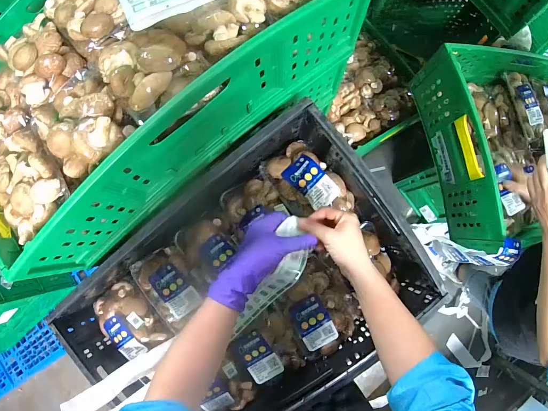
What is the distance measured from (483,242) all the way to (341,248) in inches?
12.82

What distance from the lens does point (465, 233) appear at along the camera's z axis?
0.587m

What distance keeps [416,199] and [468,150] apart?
549 mm

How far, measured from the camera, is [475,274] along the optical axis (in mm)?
914

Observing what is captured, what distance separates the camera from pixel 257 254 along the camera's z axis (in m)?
0.412

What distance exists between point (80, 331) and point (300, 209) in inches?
18.80

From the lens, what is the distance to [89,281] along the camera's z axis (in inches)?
17.84

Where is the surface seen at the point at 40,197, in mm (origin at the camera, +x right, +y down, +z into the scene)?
(-265, -19, 310)

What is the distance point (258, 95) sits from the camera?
0.429m

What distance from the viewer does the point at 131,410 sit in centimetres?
25.8

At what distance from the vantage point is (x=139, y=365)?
0.511 meters

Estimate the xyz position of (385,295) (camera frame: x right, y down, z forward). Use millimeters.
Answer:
(146, 108, 393)

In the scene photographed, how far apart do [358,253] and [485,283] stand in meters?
0.688

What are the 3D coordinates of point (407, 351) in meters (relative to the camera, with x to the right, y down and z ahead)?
(0.179, 0.175, 0.367)

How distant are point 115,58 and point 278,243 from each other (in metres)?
0.313

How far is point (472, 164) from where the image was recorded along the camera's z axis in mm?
521

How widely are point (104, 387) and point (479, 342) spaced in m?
1.219

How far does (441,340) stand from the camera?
3.411 feet
